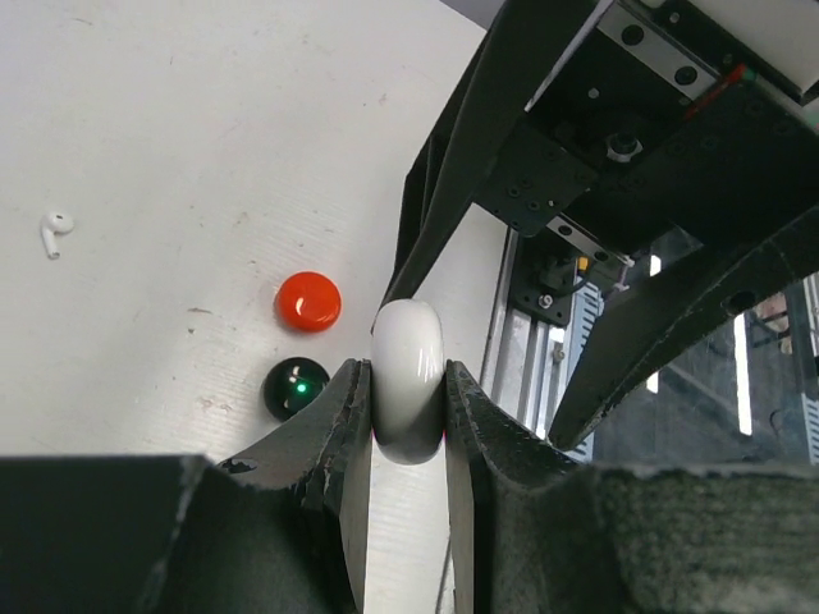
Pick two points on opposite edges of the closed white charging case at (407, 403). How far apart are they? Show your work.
Physical span ~ 4.6 cm
Edge pixels: (407, 299), (407, 464)
Span in pixels = 464 - 299 = 165 px
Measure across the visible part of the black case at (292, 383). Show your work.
Physical span ~ 4.4 cm
Edge pixels: (269, 408), (314, 362)
Span in pixels = sqrt((314 - 269)**2 + (408 - 362)**2) = 64 px
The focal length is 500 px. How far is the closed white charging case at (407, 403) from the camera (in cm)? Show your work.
Depth = focal length * physical span / span in pixels = 500 * 4.6 / 165 = 13.9 cm
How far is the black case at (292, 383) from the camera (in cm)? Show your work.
Depth = focal length * physical span / span in pixels = 500 * 4.4 / 64 = 34.4 cm
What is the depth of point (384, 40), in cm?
54.4
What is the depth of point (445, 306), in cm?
45.7
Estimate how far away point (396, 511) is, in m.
0.373
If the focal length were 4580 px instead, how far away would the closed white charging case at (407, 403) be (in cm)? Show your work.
Depth = focal length * physical span / span in pixels = 4580 * 4.6 / 165 = 127.7 cm
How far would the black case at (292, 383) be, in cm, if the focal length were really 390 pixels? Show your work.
Depth = focal length * physical span / span in pixels = 390 * 4.4 / 64 = 26.8 cm
